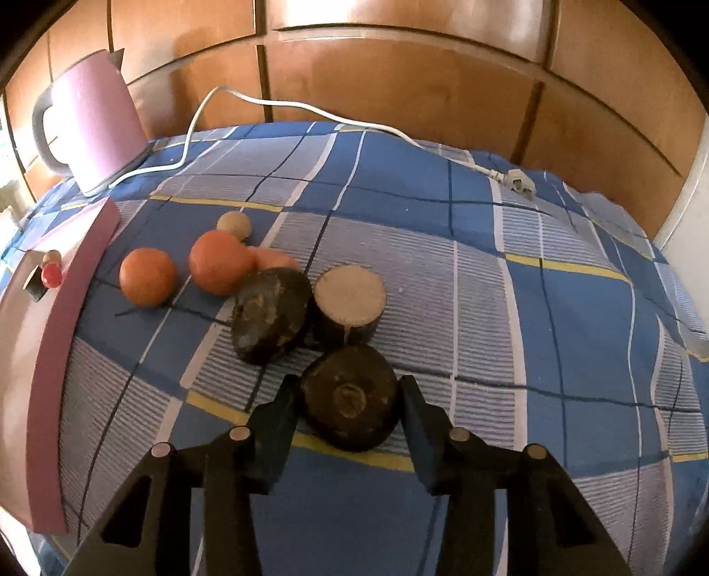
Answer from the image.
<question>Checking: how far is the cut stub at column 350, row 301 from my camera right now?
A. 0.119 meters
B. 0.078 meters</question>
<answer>A. 0.119 meters</answer>
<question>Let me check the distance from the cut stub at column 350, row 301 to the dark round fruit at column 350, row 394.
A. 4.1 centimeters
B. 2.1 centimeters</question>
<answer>A. 4.1 centimeters</answer>
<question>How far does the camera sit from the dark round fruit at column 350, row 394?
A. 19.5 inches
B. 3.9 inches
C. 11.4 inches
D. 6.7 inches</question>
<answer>B. 3.9 inches</answer>
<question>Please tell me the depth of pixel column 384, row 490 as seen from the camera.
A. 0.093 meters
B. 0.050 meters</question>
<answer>A. 0.093 meters</answer>
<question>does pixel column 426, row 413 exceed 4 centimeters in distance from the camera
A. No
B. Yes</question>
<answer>B. Yes</answer>
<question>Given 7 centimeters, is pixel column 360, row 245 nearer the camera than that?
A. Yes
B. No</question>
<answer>B. No</answer>
